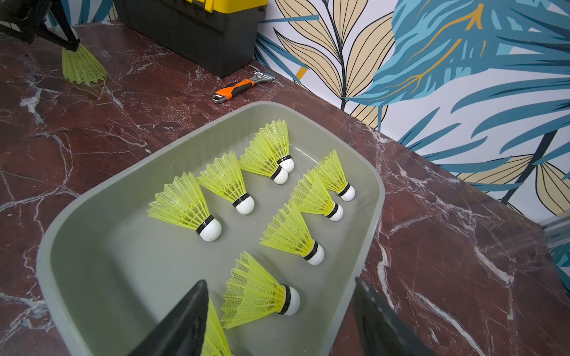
Between point (328, 79) and point (115, 307), the one closer to the camera is point (115, 307).
The estimated depth of point (252, 273) from the camera is 19.4 cm.
In camera coordinates, point (90, 250) has a depth of 20.3 cm.
The additional distance from the camera to point (332, 63), beyond point (396, 283), is 23.4 cm.
Looking through the camera, point (382, 322) is about 6.9 cm away.
